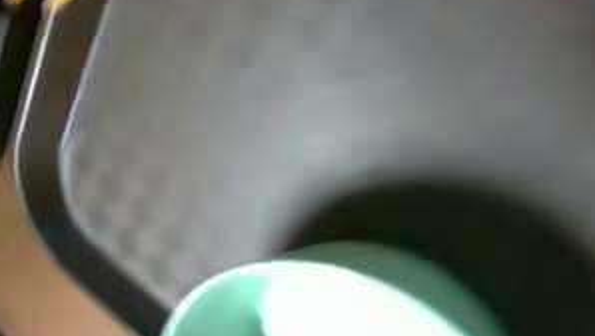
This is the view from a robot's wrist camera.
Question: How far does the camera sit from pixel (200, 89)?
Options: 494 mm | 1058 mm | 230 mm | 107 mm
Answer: 230 mm

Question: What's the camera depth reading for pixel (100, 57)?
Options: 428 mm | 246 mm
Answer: 246 mm

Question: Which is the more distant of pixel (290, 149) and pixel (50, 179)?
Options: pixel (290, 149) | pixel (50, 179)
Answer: pixel (50, 179)

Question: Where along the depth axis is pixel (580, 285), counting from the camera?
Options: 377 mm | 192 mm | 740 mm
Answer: 192 mm

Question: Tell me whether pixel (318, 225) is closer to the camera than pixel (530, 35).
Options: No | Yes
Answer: No

